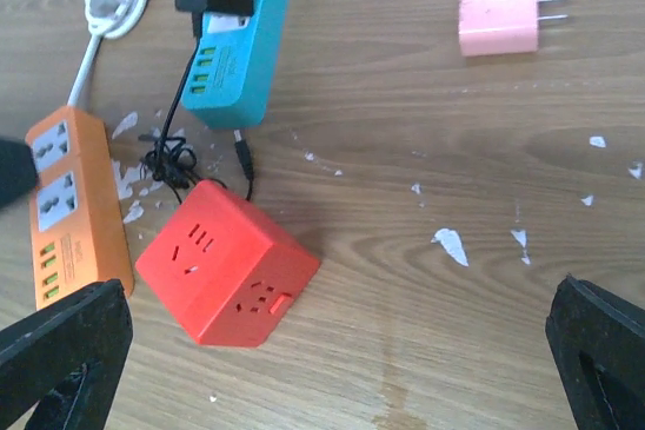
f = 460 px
With the orange power strip at [79, 239] and the plug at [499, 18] compared, the object at the smaller distance from the fingertips is the plug.
Moving the teal power strip at [227, 88] over to the plug requires a horizontal shift in the frame to the right.
For the teal power strip at [227, 88] versus the plug in the camera frame, the vertical direction is down.
